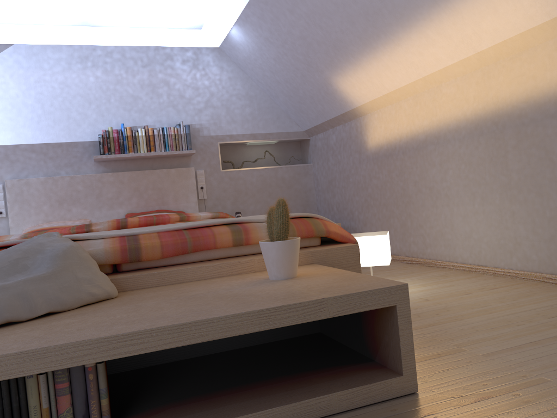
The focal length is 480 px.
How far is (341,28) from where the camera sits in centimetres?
340

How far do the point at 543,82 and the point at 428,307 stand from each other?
51.1 inches

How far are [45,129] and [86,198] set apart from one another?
0.73 metres

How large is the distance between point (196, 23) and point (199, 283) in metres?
3.68

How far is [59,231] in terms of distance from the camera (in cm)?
339

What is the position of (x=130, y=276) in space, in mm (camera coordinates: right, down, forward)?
(-523, 239, 1703)

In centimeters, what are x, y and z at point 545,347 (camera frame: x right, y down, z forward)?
(88, 46, 159)

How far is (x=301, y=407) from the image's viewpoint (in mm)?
1222

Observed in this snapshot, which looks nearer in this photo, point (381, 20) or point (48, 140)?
point (381, 20)

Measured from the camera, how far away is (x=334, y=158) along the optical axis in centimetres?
475

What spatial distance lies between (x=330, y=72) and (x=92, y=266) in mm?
2904

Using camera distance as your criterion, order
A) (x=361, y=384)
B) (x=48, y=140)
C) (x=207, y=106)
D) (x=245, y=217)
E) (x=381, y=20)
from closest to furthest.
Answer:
(x=361, y=384), (x=245, y=217), (x=381, y=20), (x=48, y=140), (x=207, y=106)

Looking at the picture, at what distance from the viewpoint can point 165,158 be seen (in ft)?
15.5

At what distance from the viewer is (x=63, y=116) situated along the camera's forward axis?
174 inches

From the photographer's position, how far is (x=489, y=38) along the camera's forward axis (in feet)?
8.67

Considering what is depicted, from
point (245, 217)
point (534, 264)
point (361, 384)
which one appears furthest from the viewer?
point (534, 264)

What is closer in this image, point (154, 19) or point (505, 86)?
point (505, 86)

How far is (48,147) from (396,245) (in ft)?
10.5

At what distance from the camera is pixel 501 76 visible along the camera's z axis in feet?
8.90

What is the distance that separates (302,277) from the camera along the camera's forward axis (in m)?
1.61

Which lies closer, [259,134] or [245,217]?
[245,217]

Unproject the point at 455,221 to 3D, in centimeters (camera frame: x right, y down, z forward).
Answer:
(117, 8, 319)

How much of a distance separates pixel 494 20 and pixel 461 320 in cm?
159
